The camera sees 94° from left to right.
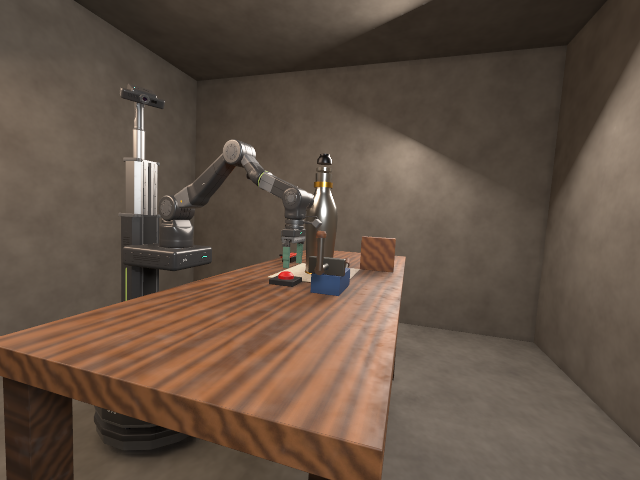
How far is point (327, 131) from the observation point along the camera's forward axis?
3088mm

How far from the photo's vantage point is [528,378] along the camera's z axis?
2.028 metres

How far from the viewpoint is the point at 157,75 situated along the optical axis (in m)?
2.977

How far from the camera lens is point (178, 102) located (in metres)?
3.262

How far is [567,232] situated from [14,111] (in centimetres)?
395.7

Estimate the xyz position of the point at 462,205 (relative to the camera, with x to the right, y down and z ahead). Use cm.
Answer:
(132.8, -32.2, 276.2)

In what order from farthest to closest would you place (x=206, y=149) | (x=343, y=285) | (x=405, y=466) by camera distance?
1. (x=206, y=149)
2. (x=405, y=466)
3. (x=343, y=285)

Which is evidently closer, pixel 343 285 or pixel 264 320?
pixel 264 320

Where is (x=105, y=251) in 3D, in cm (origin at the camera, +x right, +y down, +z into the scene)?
(-187.9, 10.1, 259.6)

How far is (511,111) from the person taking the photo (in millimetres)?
2602

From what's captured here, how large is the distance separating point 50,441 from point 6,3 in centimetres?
273.4

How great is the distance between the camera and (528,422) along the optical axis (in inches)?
61.91

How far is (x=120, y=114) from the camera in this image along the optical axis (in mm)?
2636

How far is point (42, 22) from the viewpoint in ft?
6.728

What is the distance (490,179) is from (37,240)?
3.645m

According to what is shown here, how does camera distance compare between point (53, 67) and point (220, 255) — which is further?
point (220, 255)

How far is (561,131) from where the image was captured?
8.015 ft

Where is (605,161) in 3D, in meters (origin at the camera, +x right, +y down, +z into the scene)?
(1.784, -0.490, 1.851)

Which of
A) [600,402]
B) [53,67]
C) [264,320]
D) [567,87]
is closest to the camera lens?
[264,320]

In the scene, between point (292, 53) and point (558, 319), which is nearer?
point (558, 319)

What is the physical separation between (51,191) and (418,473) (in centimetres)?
287.9

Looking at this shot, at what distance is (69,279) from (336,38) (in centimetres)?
293.9

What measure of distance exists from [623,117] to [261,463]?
2.634 m
